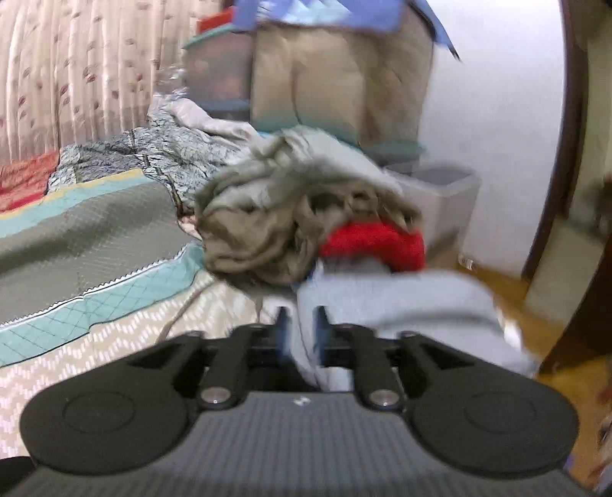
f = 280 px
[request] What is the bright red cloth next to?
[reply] It is next to a heap of brown and grey cloth.
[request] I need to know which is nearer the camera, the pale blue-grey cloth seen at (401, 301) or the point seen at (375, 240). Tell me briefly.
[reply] the pale blue-grey cloth
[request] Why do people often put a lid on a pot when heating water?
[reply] A lid keeps the heat in, so the water boils faster.
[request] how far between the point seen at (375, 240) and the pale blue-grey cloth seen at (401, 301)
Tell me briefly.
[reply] They're about 9.7 centimeters apart.
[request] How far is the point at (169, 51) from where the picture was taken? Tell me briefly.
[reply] The depth is 100.0 centimeters.
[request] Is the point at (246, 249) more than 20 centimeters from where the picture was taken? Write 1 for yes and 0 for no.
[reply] 1
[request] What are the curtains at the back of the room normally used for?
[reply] They are used to cover a window for privacy and to block light.
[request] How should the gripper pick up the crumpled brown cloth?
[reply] Pinch a loose fold and lift gently.
